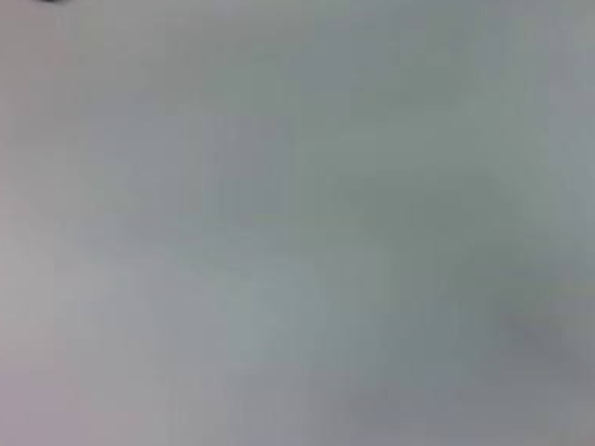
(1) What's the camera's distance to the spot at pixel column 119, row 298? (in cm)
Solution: 26.1cm
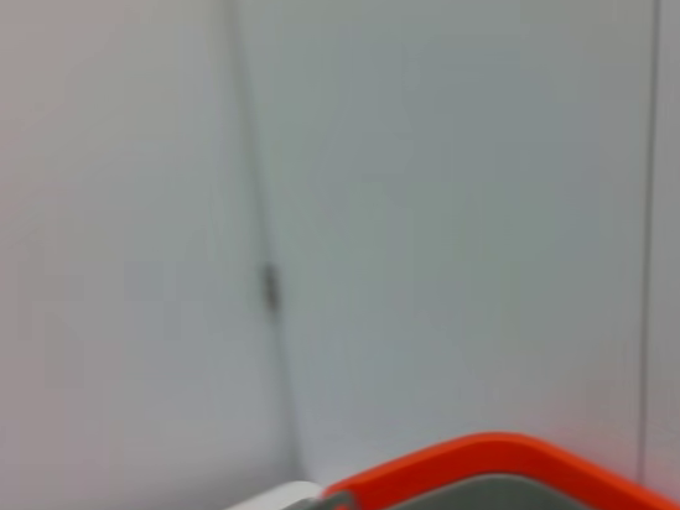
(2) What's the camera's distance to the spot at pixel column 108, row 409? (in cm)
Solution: 70.2cm
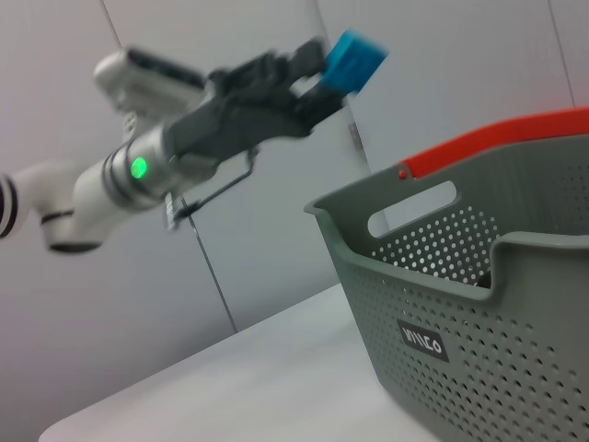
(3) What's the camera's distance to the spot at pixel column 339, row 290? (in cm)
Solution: 87.3cm
